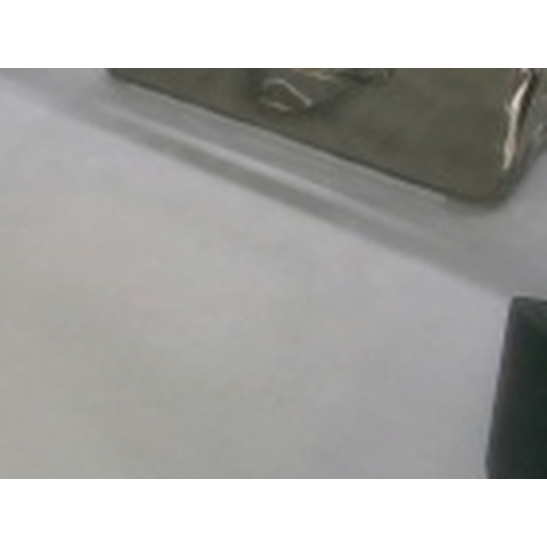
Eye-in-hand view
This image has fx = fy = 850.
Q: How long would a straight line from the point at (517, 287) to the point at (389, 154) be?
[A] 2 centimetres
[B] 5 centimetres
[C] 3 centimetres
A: B
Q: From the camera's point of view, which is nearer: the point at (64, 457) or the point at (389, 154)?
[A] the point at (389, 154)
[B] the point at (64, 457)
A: B
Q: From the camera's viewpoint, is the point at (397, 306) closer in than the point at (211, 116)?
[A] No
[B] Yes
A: B
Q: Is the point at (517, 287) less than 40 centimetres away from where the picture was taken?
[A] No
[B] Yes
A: B
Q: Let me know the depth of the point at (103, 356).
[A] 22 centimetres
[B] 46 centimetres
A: A
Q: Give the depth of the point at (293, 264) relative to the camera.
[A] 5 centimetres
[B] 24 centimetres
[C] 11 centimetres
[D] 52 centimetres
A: B
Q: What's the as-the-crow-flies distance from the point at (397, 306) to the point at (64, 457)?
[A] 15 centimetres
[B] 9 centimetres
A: B
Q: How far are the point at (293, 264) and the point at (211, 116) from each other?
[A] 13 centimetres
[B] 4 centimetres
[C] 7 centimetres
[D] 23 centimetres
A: C
